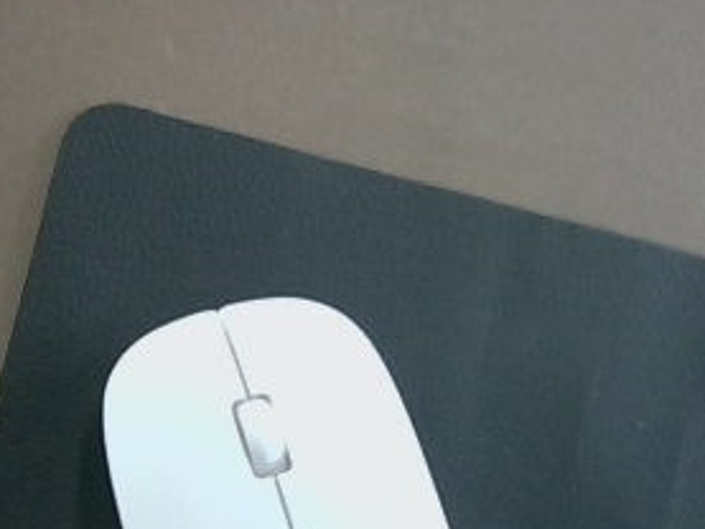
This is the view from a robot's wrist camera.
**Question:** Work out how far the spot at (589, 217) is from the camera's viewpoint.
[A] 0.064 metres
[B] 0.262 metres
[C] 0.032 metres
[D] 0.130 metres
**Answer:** [B]

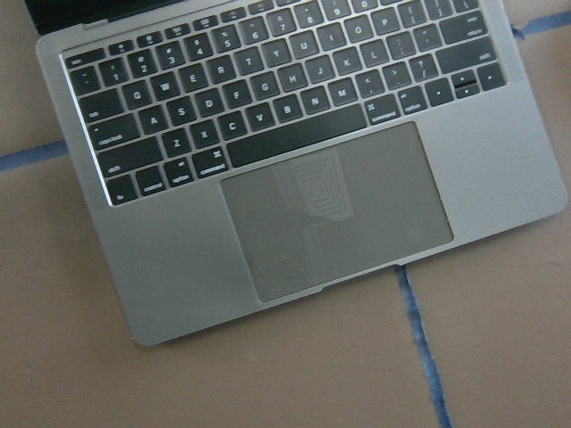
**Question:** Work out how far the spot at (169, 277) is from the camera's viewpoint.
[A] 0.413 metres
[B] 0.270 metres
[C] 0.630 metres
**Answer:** [B]

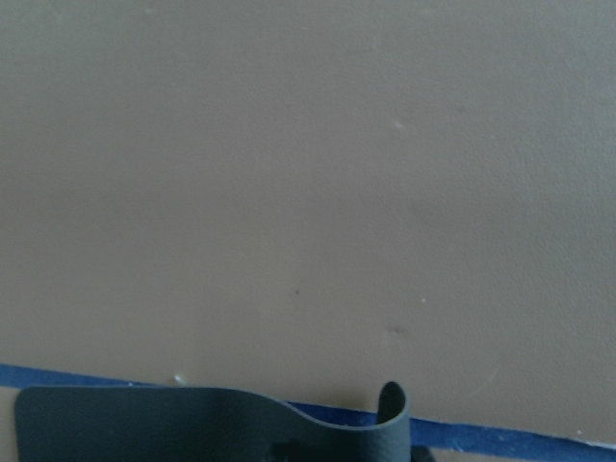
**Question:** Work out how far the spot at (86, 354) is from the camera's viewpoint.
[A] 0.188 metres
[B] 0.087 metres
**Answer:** [A]

